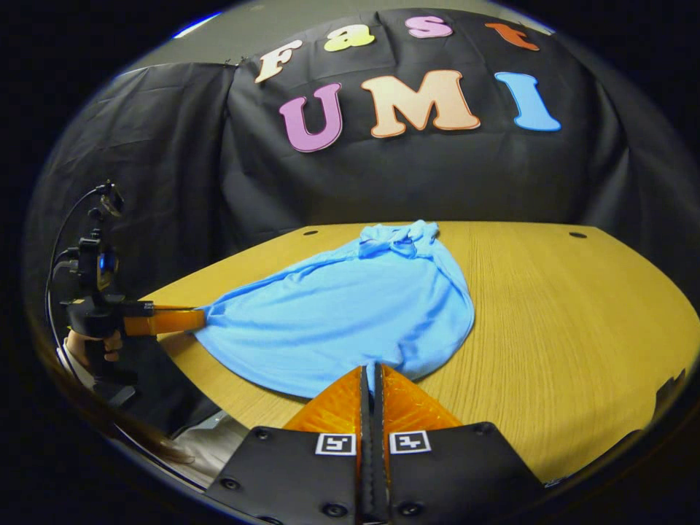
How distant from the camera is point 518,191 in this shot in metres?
0.56

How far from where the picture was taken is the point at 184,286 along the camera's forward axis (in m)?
0.46

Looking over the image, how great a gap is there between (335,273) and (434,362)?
10.02 inches

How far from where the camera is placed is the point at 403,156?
0.67 meters

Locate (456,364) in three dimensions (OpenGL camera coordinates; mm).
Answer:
(89, -99, -167)

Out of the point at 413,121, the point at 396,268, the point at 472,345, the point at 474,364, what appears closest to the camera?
the point at 474,364

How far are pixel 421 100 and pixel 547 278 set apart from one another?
2.304 ft

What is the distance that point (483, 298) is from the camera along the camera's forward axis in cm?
25.3

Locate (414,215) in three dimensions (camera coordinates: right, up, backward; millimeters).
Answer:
(214, 180, -746)

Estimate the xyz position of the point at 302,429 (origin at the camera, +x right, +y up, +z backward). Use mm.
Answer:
(-22, -78, -72)

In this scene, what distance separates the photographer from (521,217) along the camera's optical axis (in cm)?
58.5

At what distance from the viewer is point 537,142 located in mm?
448

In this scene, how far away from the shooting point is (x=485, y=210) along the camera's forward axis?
63.3 centimetres

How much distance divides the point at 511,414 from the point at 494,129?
793 mm

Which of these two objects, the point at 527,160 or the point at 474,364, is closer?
the point at 474,364

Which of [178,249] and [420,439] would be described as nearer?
[420,439]

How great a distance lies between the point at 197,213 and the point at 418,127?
95.4 centimetres

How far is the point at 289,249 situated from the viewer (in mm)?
615

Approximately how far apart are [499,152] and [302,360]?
774 millimetres

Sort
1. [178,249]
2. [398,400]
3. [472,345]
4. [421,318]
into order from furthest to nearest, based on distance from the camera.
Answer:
1. [178,249]
2. [421,318]
3. [472,345]
4. [398,400]

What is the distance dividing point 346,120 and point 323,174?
24.7 centimetres

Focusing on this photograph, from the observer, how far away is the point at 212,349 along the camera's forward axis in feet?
0.74

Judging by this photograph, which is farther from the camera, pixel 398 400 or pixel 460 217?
pixel 460 217
